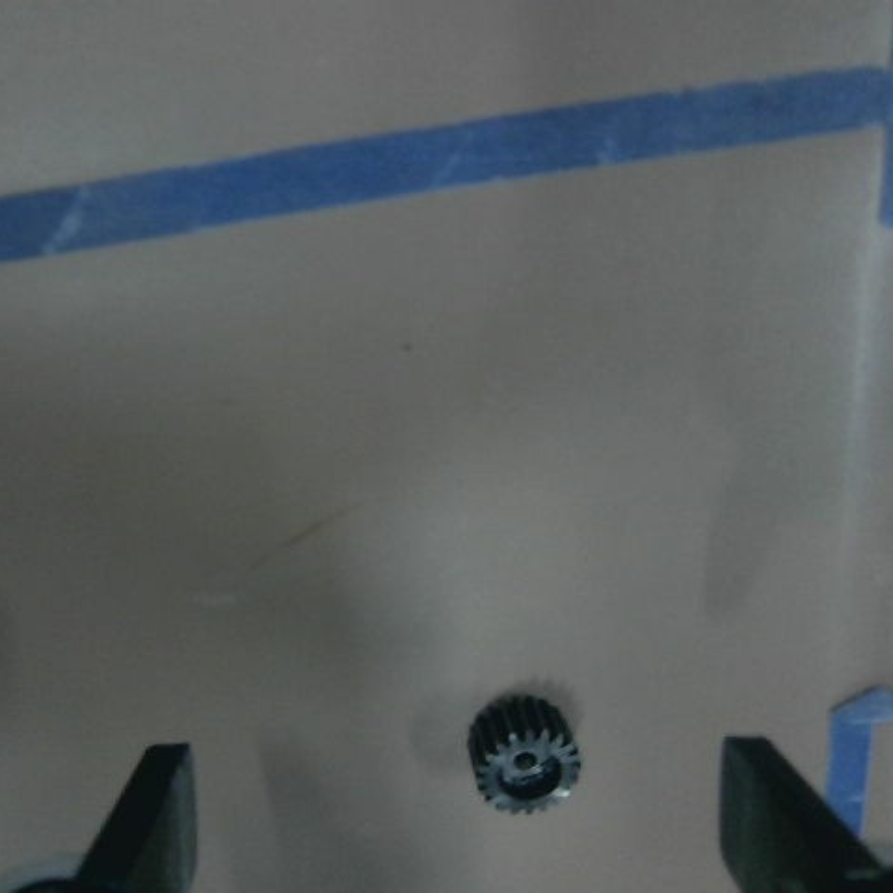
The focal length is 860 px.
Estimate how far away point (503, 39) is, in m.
0.134
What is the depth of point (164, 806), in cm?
12.7
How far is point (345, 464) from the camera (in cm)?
15.7
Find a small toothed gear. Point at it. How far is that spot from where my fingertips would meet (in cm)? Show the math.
Where the fingertips would meet: at (451, 759), depth: about 16.0 cm
Small toothed gear: at (525, 761), depth: about 18.2 cm
Ahead = object depth - fingertip depth = 18.2 - 16.0 = 2.2 cm
Right of the fingertips: about 1.7 cm
Down from the fingertips: about 0.8 cm
Straight-line distance = sqrt(ahead^2 + right^2 + down^2) = sqrt(2.2^2 + 1.7^2 + 0.8^2) = 2.9 cm
